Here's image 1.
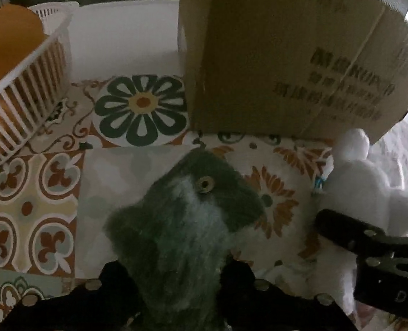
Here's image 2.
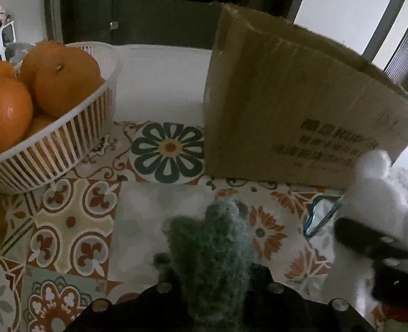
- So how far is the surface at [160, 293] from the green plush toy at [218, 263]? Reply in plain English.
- Looks like 27 millimetres.
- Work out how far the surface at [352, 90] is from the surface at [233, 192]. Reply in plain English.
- Roughly 151 millimetres.
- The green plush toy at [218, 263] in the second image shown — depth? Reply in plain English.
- Its depth is about 71 millimetres.
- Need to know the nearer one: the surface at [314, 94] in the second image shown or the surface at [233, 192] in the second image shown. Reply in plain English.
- The surface at [314, 94] in the second image shown is the nearer one.
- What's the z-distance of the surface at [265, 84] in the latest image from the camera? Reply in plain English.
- Close to 136 millimetres.
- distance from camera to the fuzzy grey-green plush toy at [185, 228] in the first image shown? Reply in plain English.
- I'd estimate 97 millimetres.
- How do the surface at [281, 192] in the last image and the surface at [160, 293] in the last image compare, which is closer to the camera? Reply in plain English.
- That's the surface at [160, 293] in the last image.
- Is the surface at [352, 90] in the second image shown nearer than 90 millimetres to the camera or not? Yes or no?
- No
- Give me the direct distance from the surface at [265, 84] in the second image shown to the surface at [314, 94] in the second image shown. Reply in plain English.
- Roughly 39 millimetres in a straight line.
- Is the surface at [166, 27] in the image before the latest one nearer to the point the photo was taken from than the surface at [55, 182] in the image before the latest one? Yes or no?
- No
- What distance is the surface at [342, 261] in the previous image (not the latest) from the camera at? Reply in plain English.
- It's roughly 110 millimetres from the lens.
